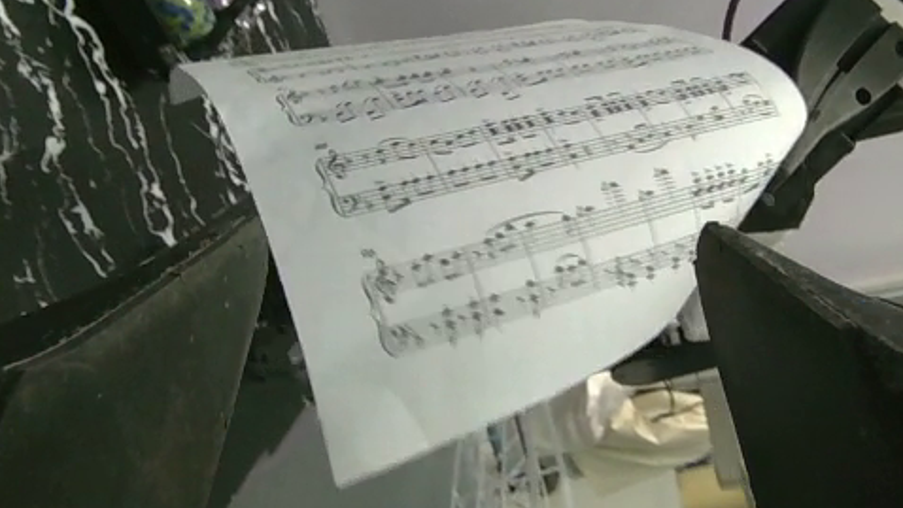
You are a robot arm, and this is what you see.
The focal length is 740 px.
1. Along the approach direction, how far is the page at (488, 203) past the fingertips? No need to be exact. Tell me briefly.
Looking down the gripper's axis, the fingertips are behind the page at (488, 203) by 4 cm.
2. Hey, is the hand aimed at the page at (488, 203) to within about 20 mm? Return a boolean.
false
